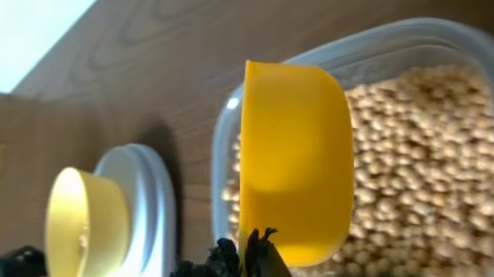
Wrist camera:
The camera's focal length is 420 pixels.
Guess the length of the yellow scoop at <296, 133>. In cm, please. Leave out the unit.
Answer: 5.5
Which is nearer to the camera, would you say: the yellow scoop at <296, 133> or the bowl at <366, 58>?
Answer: yellow scoop
